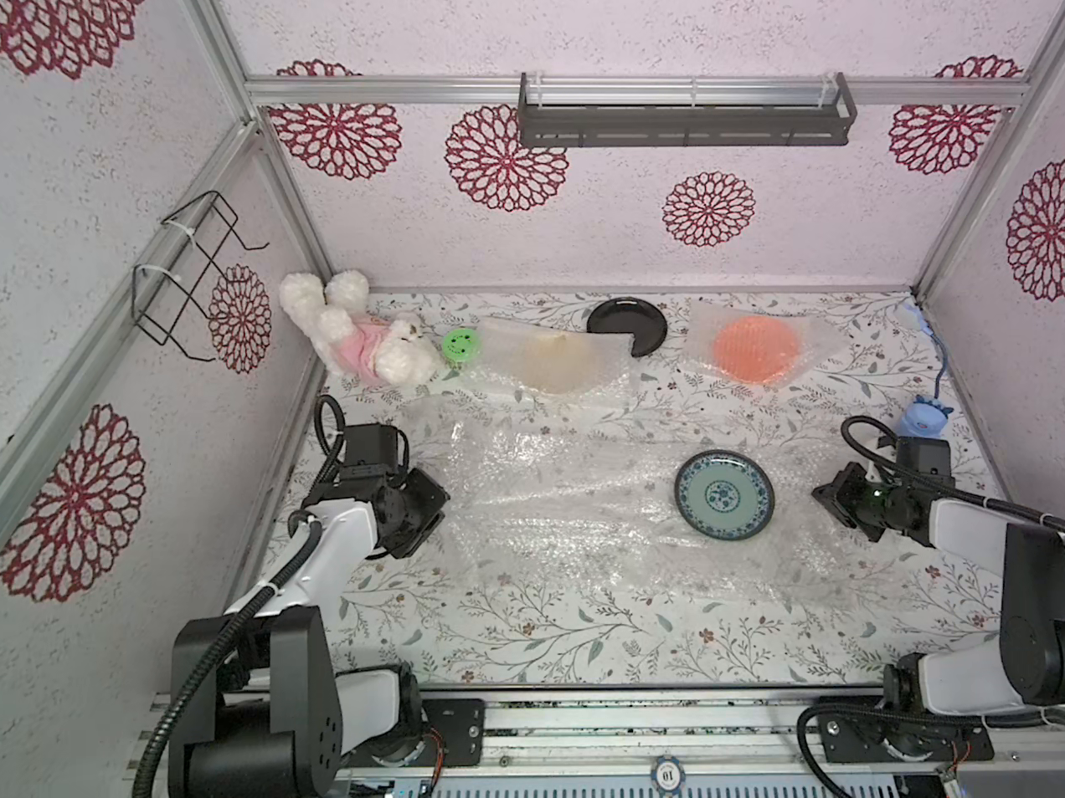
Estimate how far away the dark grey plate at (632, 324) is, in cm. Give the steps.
Edges: (598, 307), (666, 340)
Real span ≈ 14.1 cm
Span in pixels = √((666 - 598)² + (340 - 307)²) = 76 px
Focal length ≈ 620 px
Distance from the camera = focal length × real span / span in pixels = 620 × 14.1 / 76 = 115.0 cm
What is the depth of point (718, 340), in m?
1.13
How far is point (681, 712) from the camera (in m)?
0.78
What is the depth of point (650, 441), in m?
1.02
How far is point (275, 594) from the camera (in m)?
0.47
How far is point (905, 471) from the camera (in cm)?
78.0
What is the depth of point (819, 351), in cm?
107.7
